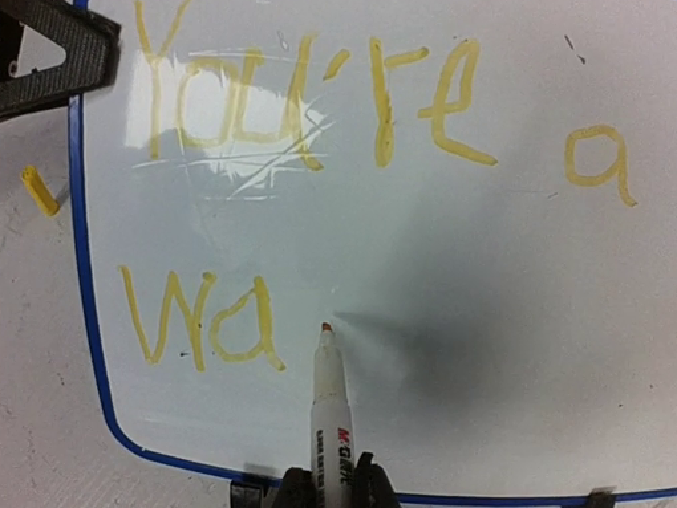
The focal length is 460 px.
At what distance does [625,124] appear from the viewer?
0.396 feet

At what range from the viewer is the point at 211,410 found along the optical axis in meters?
0.169

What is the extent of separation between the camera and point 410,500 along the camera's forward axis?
0.182 m

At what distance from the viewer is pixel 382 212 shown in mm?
136

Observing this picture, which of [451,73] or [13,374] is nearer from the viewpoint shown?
[451,73]

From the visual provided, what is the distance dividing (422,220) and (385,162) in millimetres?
21

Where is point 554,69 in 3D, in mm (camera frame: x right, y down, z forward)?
(63, -54, 116)

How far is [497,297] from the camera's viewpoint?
0.146 metres

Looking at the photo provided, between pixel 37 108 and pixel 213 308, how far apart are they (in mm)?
94

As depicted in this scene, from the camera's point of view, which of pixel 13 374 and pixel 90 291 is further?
pixel 13 374

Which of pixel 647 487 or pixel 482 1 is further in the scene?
pixel 647 487

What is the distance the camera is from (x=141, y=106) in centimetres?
12.7

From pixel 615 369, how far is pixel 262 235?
5.70 inches

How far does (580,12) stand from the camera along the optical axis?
4.28 inches

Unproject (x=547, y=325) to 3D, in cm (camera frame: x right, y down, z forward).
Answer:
(7.4, 2.5, 15.0)

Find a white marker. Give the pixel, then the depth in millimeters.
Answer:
(332, 443), 96 millimeters

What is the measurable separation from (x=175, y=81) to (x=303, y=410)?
0.124m

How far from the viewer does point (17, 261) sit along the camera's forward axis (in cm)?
26.5
